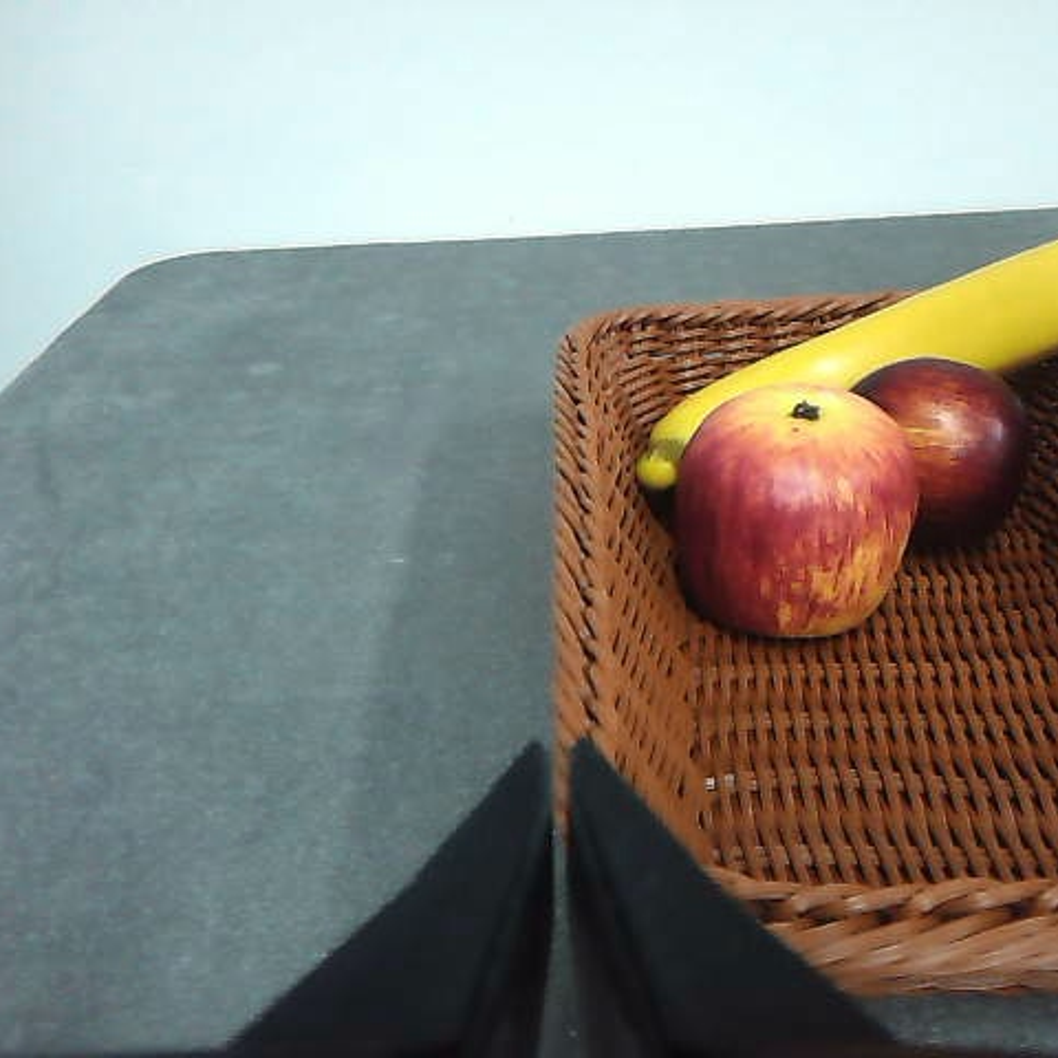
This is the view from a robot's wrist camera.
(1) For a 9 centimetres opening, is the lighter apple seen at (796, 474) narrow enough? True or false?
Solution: True.
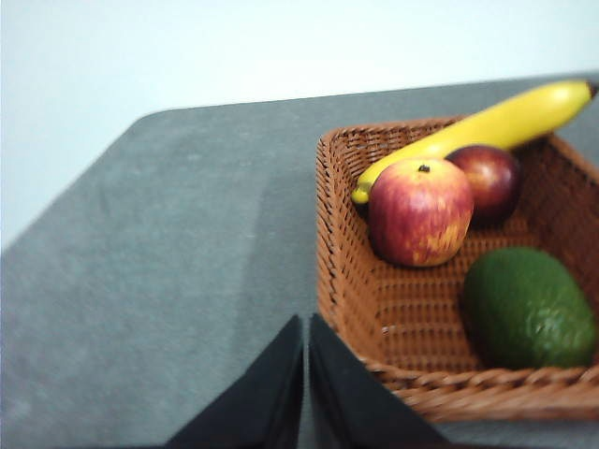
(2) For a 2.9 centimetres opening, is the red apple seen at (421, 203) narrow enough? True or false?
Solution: False.
